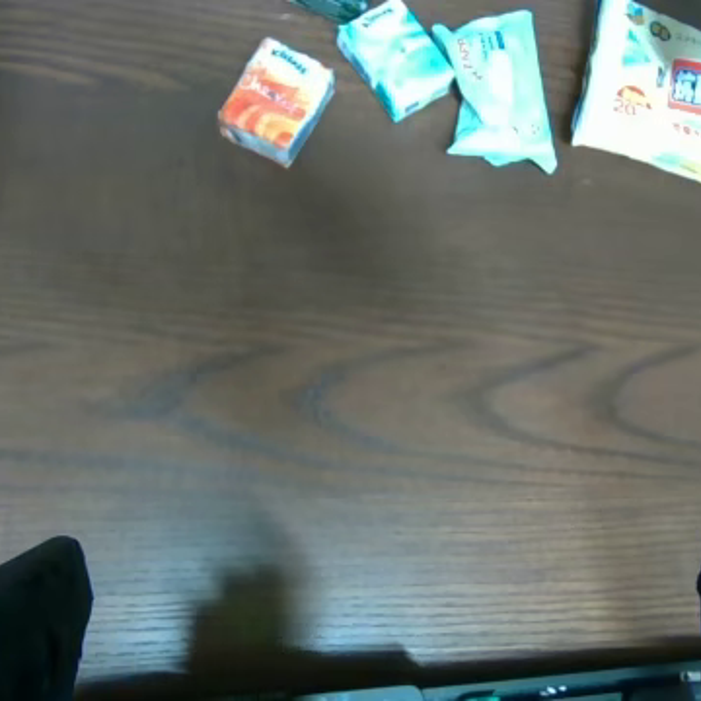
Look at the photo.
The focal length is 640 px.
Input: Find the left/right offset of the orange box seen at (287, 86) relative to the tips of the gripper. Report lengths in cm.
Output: Just about 6.7cm to the left.
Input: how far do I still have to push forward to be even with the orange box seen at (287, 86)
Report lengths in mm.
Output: 381mm forward.
